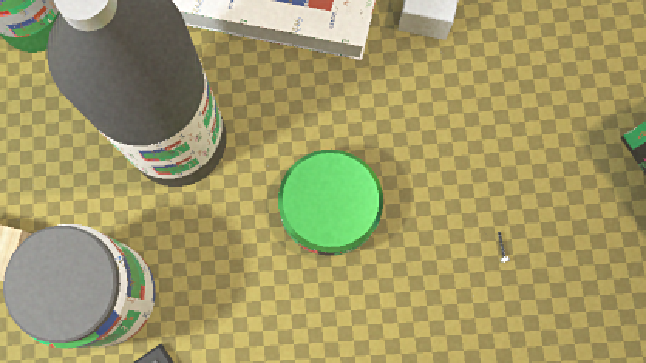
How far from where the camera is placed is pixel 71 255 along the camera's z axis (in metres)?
0.545

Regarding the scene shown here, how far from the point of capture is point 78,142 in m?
0.699

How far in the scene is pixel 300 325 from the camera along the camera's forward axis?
0.673m

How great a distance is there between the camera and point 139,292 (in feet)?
1.989

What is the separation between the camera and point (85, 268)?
54.4 cm

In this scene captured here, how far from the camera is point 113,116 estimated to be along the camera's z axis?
0.466 m

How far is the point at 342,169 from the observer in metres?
0.663
